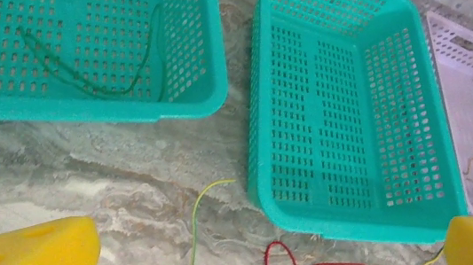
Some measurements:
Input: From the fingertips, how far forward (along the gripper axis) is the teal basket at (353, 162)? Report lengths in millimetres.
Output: 331 millimetres
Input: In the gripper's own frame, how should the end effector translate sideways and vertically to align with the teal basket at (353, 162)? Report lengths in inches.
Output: 4.5 inches right, then 8.1 inches down
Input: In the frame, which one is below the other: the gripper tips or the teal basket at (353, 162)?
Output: the gripper tips
